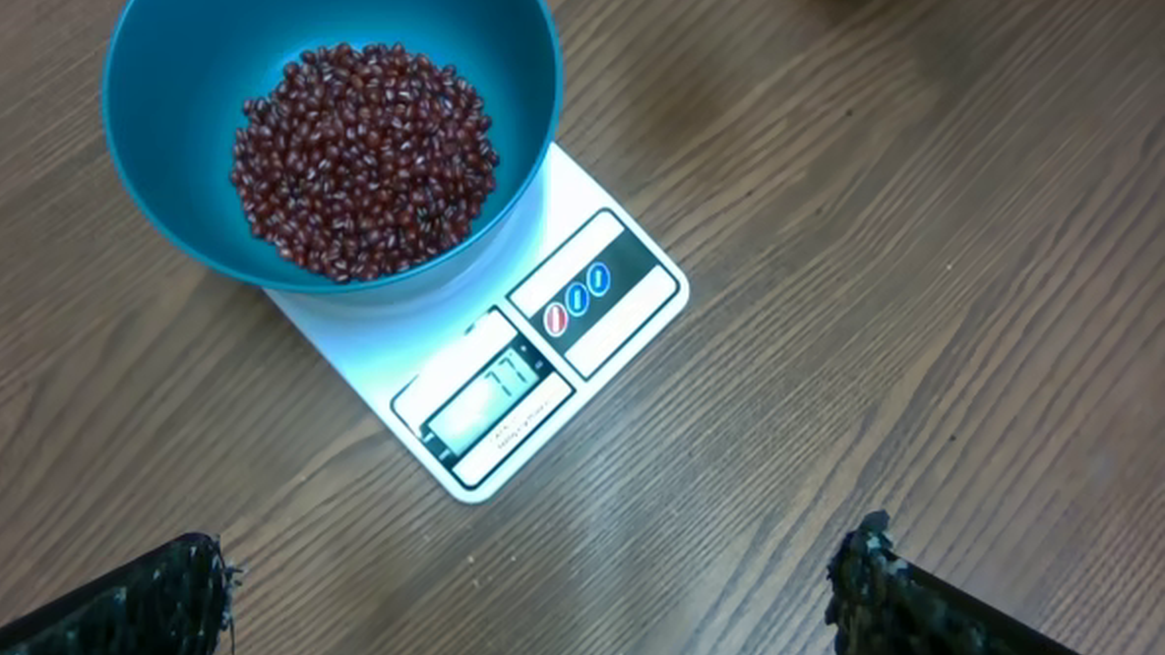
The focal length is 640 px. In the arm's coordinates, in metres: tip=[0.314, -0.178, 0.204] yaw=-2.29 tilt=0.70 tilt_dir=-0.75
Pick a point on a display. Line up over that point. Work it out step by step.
Display: pixel (506, 380)
Spot straight below the gripper: (524, 525)
Error right in the picture ≈ -0.009 m
Error up in the picture ≈ 0.065 m
Picture right, in the arm's axes = (cos(yaw), sin(yaw)) = (cos(-2.29), sin(-2.29)) = (-0.659, -0.752)
Picture up, in the arm's axes = (-sin(yaw), cos(yaw)) = (0.752, -0.659)
Move = error right × picture right + error up × picture up = -0.009 × (-0.659, -0.752) + 0.065 × (0.752, -0.659) = (0.055, -0.036) m
New position = tip + move = (0.314, -0.178) + (0.055, -0.036) = (0.369, -0.214) m
Length of the move = √(0.055² + (-0.036)²) = 0.066 m
Already lined up (within 0.02 m)? 0.066 ≥ 0.02, so no
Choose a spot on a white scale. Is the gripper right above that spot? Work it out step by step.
White scale: pixel (477, 353)
Spot straight below the gripper: (524, 525)
Error right in the picture ≈ -0.023 m
Error up in the picture ≈ 0.078 m
Picture right, in the arm's axes = (cos(yaw), sin(yaw)) = (cos(-2.29), sin(-2.29)) = (-0.659, -0.752)
Picture up, in the arm's axes = (-sin(yaw), cos(yaw)) = (0.752, -0.659)
Move = error right × picture right + error up × picture up = -0.023 × (-0.659, -0.752) + 0.078 × (0.752, -0.659) = (0.074, -0.034) m
New position = tip + move = (0.314, -0.178) + (0.074, -0.034) = (0.388, -0.212) m
Length of the move = √(0.074² + (-0.034)²) = 0.081 m
Lined up (within 0.02 m)? 0.081 ≥ 0.02, so no
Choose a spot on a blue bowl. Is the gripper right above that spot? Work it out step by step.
Blue bowl: pixel (205, 42)
Spot straight below the gripper: (524, 525)
Error right in the picture ≈ -0.138 m
Error up in the picture ≈ 0.198 m
Picture right, in the arm's axes = (cos(yaw), sin(yaw)) = (cos(-2.29), sin(-2.29)) = (-0.659, -0.752)
Picture up, in the arm's axes = (-sin(yaw), cos(yaw)) = (0.752, -0.659)
Move = error right × picture right + error up × picture up = -0.138 × (-0.659, -0.752) + 0.198 × (0.752, -0.659) = (0.240, -0.027) m
New position = tip + move = (0.314, -0.178) + (0.240, -0.027) = (0.554, -0.205) m
Length of the move = √(0.240² + (-0.027)²) = 0.242 m
Lined up (within 0.02 m)? 0.242 ≥ 0.02, so no
